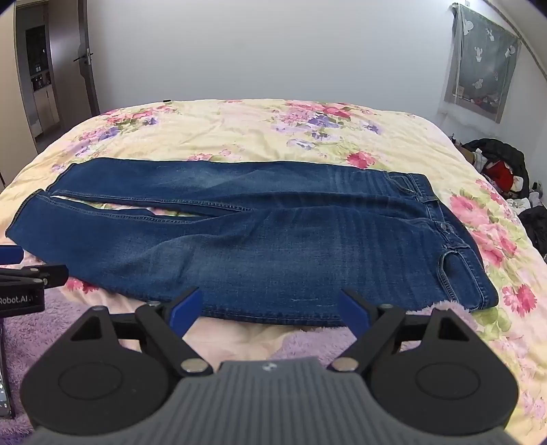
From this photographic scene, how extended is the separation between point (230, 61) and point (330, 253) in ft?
6.524

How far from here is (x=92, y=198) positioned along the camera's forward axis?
1.575 ft

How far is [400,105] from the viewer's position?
1.827 meters

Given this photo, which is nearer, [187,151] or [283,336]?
[283,336]

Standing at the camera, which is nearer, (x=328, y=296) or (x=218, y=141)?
(x=328, y=296)

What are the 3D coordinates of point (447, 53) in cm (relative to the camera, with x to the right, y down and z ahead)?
(153.2, -152.8, 140.6)

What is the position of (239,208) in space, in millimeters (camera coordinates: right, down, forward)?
(-55, -39, 456)

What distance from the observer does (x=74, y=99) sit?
176.7cm

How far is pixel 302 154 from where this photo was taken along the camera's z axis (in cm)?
62.3

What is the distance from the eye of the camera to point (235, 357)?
0.278 metres

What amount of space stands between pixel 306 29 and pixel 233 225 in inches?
75.32

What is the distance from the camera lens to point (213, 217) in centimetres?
45.1

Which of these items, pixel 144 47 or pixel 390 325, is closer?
pixel 390 325

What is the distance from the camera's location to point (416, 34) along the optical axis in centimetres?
137.7

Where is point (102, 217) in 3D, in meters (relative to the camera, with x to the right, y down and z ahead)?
(-0.328, -0.024, 0.424)

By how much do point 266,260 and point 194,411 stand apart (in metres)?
0.341

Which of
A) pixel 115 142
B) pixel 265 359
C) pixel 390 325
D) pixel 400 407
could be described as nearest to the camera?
pixel 400 407

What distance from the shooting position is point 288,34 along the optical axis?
1.559m

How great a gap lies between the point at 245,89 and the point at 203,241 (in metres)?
1.900

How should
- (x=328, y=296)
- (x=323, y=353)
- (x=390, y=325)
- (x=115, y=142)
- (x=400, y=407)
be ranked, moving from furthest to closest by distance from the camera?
(x=115, y=142), (x=328, y=296), (x=323, y=353), (x=390, y=325), (x=400, y=407)

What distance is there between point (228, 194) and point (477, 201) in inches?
24.44

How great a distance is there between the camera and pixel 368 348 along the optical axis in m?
0.062

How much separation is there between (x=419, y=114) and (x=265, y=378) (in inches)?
97.79
